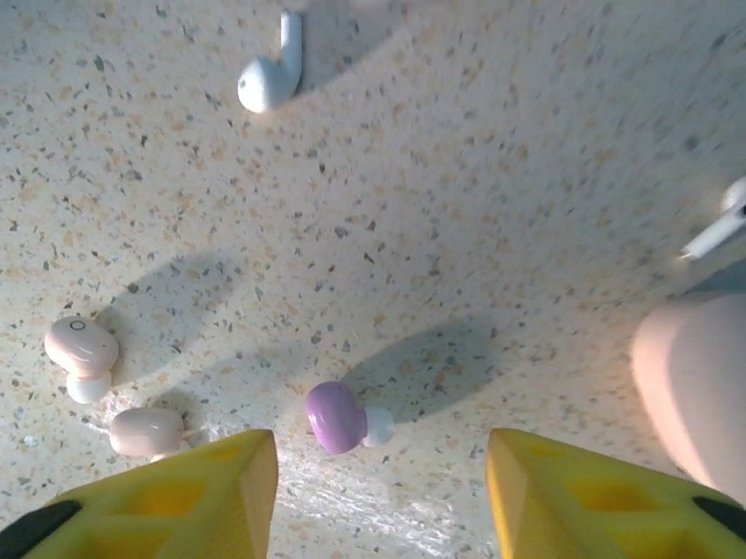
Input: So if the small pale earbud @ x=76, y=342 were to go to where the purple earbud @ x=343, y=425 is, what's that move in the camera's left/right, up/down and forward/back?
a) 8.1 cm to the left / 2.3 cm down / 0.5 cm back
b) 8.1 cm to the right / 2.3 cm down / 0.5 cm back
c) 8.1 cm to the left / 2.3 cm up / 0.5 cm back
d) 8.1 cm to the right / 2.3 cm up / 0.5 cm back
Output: b
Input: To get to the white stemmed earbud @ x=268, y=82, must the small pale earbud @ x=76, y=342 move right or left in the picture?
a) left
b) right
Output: b
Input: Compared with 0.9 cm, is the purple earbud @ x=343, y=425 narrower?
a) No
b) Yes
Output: a
